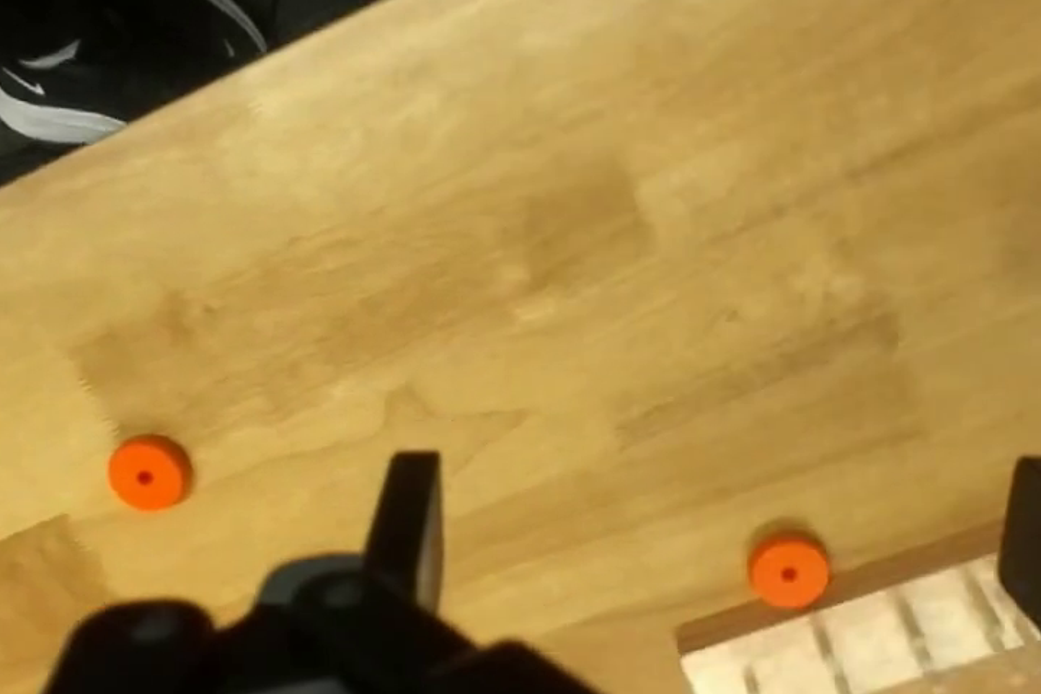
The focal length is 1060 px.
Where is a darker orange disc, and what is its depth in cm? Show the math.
Position in the image: (152, 469)
Opposite edges: (108, 472), (191, 472)
Size in the image = 191 - 108 = 83 px
True size ≈ 3.9 cm
Distance from the camera = focal length · true size / size in the image = 1060 · 3.9 / 83 = 49.8 cm
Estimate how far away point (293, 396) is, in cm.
49.1
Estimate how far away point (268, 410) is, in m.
0.495
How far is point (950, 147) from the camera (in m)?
0.431
